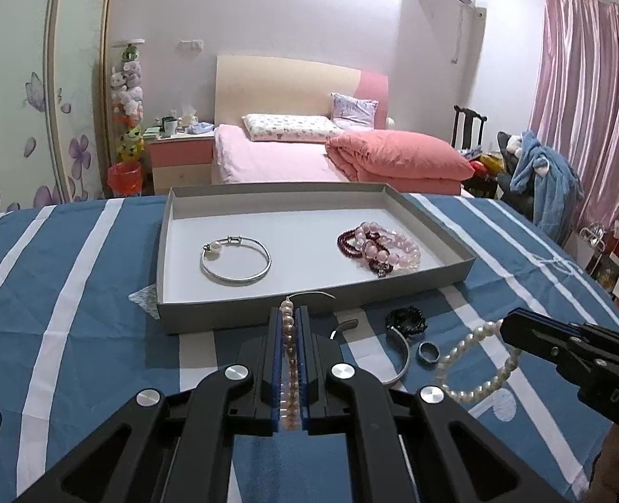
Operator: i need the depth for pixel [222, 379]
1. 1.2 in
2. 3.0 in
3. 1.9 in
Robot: 2.
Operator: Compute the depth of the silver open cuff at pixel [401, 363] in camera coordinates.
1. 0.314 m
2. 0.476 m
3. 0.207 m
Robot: 3.
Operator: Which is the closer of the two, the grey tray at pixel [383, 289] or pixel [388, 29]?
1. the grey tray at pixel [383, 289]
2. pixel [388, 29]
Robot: 1.
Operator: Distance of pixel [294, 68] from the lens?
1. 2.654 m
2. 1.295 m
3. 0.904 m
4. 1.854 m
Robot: 4.
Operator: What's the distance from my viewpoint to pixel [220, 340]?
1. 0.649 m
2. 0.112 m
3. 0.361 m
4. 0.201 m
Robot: 4.
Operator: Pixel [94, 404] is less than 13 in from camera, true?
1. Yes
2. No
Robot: 1.
